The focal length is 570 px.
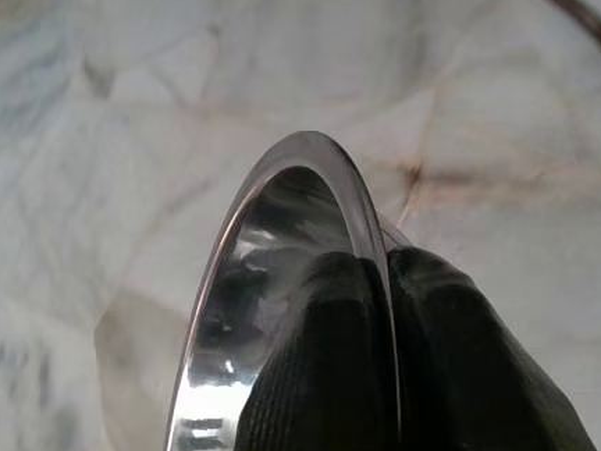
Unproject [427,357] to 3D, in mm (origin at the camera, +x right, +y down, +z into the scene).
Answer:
(15, 16, 66)

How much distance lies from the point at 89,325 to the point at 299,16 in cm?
60.8

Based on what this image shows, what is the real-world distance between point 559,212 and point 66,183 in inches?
31.31

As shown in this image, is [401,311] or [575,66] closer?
[401,311]

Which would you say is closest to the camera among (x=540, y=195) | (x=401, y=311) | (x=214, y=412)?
(x=401, y=311)

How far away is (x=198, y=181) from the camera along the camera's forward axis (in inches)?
35.49

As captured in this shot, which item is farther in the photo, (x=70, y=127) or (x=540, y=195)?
(x=70, y=127)

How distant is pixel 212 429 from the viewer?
0.214 metres

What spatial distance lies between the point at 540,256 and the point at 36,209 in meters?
0.822

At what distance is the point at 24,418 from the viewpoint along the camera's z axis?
2.817 ft

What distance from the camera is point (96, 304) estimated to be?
0.886 metres

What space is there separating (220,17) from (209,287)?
88.7 cm

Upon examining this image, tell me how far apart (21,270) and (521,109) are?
83.8 centimetres

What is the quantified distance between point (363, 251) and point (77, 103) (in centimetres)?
106.6

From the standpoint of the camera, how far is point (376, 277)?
0.083 meters

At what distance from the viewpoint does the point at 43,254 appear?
952 mm

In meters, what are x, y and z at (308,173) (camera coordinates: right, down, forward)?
(0.002, -0.013, 0.148)

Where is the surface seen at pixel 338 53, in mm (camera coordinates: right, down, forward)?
(62, -273, 899)

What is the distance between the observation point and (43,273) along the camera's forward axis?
938 millimetres

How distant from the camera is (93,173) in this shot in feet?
3.203

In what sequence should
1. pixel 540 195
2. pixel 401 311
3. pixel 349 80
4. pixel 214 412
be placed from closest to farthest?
1. pixel 401 311
2. pixel 214 412
3. pixel 540 195
4. pixel 349 80

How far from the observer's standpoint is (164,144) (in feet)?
3.109
